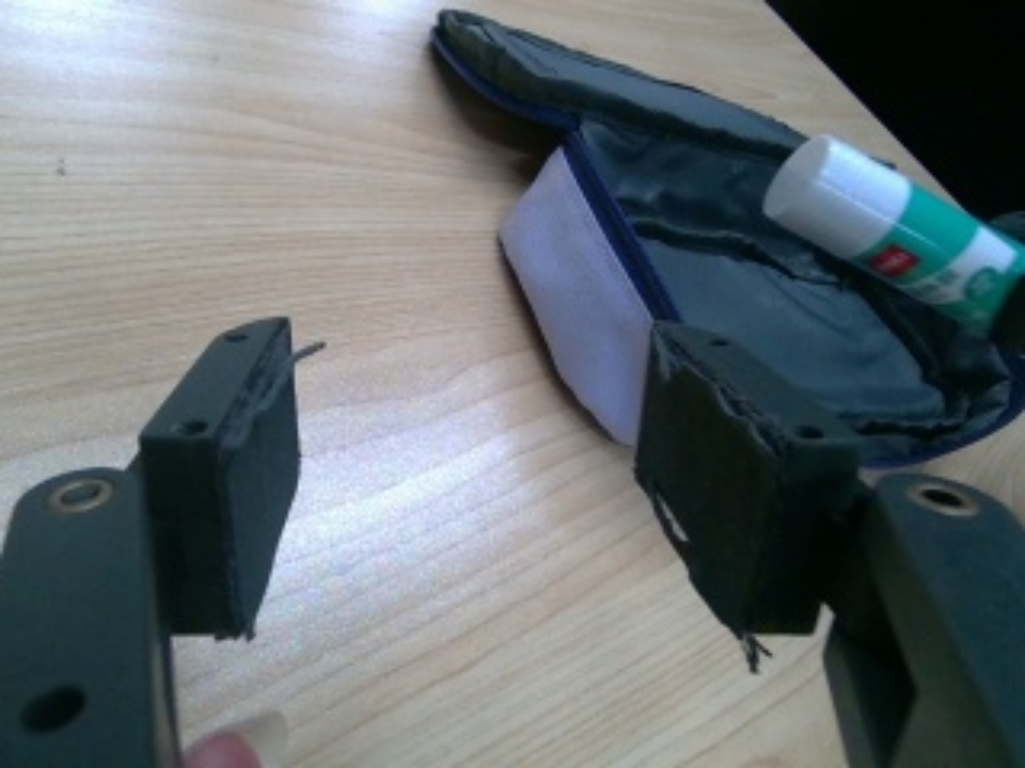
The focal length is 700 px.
What is the longest measurement of the glue stick at <844, 200> in centimetres? Leave out the unit.
7.0
What depth does the camera see the glue stick at <844, 200> at in centimetres? Leave out the unit.
18.5
